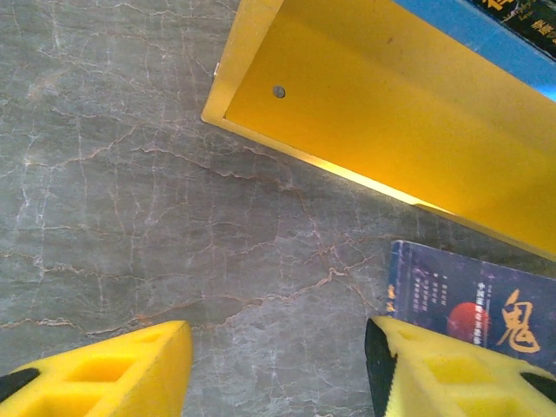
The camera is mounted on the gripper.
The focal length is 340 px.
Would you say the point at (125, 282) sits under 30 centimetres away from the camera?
Yep
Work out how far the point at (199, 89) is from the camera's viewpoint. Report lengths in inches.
8.9 inches
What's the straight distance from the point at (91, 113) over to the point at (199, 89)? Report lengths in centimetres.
6.8 centimetres
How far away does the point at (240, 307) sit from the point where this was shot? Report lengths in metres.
0.208 metres
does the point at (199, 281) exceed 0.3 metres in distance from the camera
Nope
